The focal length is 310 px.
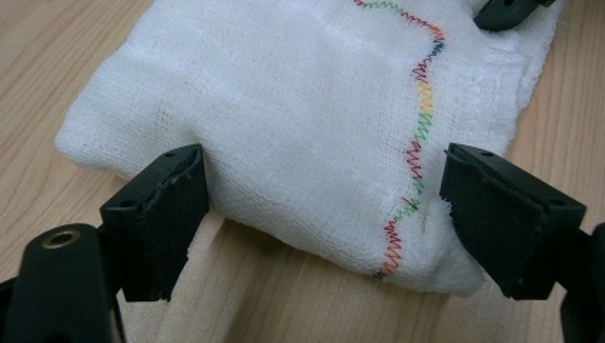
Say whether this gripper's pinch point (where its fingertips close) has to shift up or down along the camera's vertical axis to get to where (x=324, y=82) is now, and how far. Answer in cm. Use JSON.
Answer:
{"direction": "up", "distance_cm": 3.1}

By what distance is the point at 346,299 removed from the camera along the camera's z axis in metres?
0.098

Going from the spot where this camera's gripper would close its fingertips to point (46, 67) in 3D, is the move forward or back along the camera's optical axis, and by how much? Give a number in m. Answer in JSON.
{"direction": "forward", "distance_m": 0.032}

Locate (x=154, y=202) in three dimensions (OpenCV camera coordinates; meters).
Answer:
(-0.031, 0.006, 0.065)

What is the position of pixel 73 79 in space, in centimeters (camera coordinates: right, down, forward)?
(-10.4, -4.2, 14.0)

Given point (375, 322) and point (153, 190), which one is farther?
point (375, 322)

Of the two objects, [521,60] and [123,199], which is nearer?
[123,199]

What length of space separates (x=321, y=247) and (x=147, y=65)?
76 millimetres

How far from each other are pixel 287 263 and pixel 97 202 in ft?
0.246

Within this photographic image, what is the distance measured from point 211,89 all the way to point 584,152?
13.6cm

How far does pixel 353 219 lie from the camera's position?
0.279 ft

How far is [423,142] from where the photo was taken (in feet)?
0.315

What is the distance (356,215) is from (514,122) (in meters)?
0.066

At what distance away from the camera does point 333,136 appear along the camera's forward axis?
0.093 m

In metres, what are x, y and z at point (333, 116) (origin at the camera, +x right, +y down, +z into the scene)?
(0.009, -0.017, 0.096)

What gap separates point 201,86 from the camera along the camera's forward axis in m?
0.091

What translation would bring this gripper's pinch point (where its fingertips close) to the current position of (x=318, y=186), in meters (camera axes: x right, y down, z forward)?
(-0.005, 0.002, -0.025)

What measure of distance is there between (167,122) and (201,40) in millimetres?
30

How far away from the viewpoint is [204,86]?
91mm

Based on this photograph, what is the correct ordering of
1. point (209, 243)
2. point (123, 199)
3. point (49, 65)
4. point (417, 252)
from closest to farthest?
1. point (123, 199)
2. point (417, 252)
3. point (209, 243)
4. point (49, 65)

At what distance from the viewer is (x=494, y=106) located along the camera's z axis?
0.337 feet

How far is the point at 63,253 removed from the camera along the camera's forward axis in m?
0.057

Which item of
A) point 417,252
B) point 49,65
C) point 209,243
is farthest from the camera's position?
point 49,65

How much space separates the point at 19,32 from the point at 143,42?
0.110 m

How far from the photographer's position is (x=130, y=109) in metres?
0.091

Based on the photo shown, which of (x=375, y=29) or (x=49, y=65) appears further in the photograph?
(x=49, y=65)

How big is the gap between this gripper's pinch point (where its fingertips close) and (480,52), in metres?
0.074
